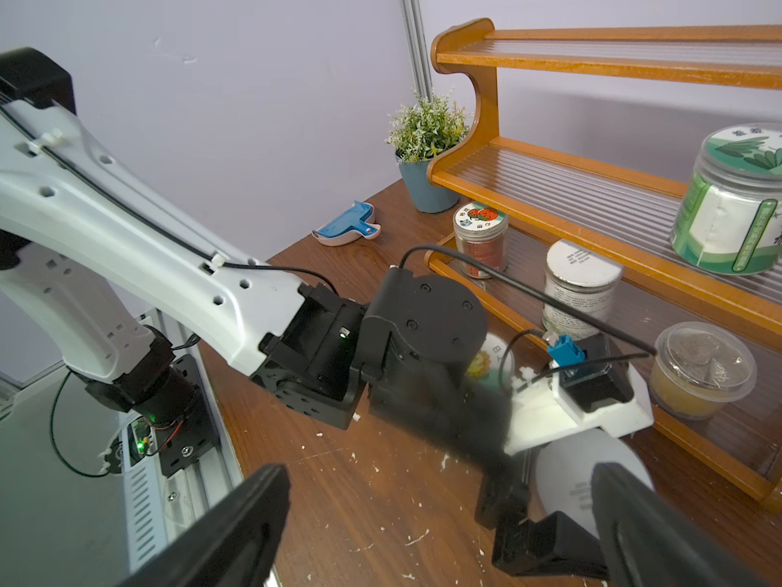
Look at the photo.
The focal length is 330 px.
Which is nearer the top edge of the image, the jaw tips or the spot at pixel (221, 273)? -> The spot at pixel (221, 273)
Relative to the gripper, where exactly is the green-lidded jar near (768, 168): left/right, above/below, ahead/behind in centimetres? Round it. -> Right: 24 centimeters, up: 6 centimeters, forward: 18 centimeters
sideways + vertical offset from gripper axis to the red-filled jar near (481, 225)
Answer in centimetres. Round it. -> Right: 8 centimeters, down: 4 centimeters
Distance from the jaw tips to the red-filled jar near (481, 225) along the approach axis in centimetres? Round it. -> 41 centimeters
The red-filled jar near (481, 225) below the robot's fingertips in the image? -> No
